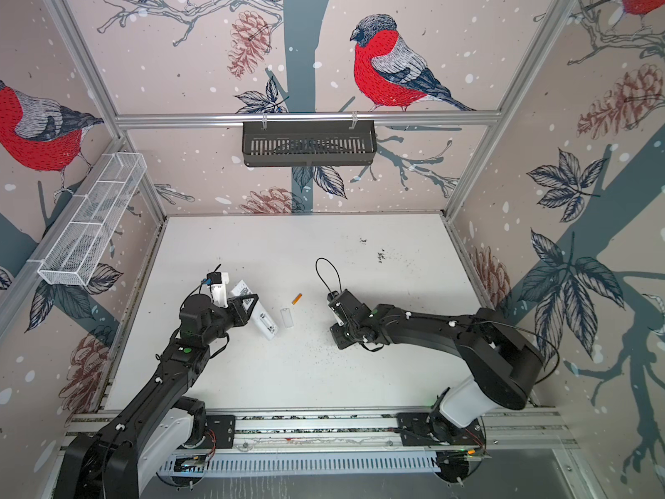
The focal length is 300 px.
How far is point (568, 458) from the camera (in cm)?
70.5
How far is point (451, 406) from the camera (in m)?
0.612
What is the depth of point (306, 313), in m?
0.960
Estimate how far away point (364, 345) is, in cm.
78.6
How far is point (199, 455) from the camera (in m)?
0.726
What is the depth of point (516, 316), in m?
0.909
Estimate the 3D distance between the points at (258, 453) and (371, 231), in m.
0.825
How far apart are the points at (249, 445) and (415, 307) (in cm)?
62.4
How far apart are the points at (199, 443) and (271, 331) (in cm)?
30.9
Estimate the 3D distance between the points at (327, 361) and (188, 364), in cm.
42.1
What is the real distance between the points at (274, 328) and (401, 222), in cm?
70.6
